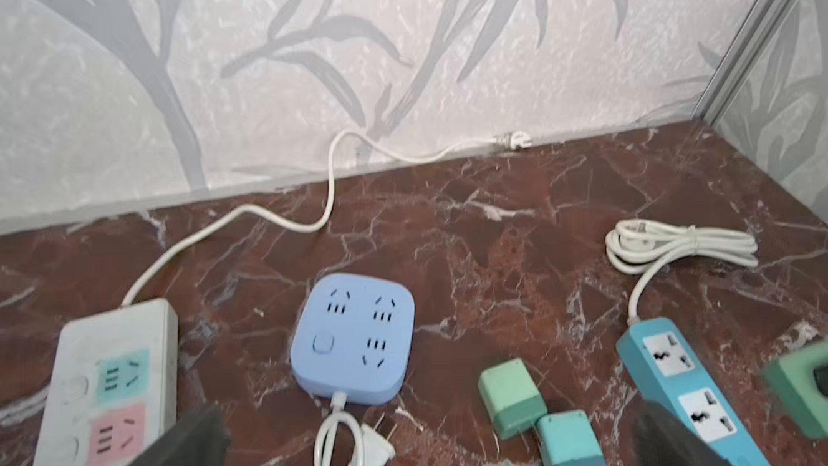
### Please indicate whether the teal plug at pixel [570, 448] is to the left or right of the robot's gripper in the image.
Right.

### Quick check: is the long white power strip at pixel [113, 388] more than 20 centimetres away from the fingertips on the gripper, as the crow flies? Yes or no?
Yes.

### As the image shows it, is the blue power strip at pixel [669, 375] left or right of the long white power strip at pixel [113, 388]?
Right.

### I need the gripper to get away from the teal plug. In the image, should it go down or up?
Up.

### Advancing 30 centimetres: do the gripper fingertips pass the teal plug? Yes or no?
Yes.

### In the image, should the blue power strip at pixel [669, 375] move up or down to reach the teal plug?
Down.

